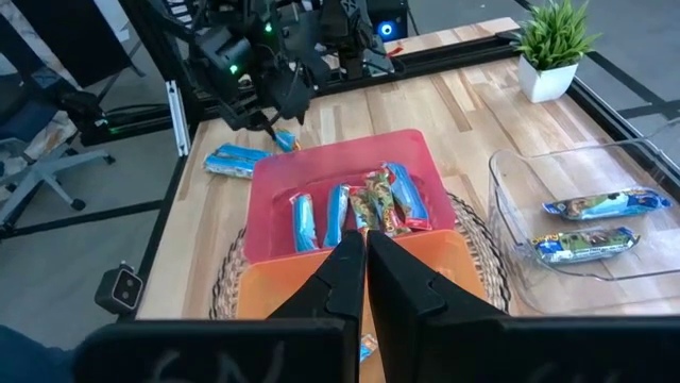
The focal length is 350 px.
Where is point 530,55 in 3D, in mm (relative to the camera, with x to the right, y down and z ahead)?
(314, -217, 558)

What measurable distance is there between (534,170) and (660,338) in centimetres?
54.3

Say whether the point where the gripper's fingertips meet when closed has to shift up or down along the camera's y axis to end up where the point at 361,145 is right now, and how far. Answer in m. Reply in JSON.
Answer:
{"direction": "up", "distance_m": 0.085}

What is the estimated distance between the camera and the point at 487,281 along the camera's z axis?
404mm

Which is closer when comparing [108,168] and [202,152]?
[202,152]

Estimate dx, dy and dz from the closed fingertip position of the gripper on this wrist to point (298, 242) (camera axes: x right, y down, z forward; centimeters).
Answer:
(-6.4, 5.2, 35.6)

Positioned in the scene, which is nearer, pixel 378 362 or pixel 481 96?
pixel 378 362

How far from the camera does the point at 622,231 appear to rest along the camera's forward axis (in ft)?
1.306

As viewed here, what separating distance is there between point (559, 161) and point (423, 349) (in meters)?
0.558

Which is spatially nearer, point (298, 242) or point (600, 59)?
point (298, 242)

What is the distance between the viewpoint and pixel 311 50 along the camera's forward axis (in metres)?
0.579

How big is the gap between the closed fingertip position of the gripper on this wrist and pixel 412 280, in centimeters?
3.7

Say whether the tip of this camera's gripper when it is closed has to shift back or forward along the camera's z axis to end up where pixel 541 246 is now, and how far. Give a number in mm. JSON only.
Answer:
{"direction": "forward", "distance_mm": 290}

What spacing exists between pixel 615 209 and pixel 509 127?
0.213 metres

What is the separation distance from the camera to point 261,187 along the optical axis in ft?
1.695

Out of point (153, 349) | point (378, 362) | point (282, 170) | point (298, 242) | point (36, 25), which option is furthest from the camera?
point (36, 25)

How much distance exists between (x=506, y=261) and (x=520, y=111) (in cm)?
31.2

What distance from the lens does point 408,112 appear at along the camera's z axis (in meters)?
0.660

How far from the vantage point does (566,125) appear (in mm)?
560

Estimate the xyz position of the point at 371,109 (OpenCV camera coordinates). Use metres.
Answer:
(0.067, -0.160, 0.690)

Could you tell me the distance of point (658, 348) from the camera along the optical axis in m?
0.035

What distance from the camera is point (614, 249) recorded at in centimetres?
38.6

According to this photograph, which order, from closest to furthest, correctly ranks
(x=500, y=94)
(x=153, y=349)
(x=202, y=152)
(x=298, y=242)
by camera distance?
(x=153, y=349) → (x=298, y=242) → (x=500, y=94) → (x=202, y=152)

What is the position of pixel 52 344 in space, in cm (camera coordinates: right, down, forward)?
(-115.5, 62.7, 138.9)

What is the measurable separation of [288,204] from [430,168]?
0.223 m

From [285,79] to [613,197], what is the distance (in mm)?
451

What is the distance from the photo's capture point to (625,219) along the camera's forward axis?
1.411 feet
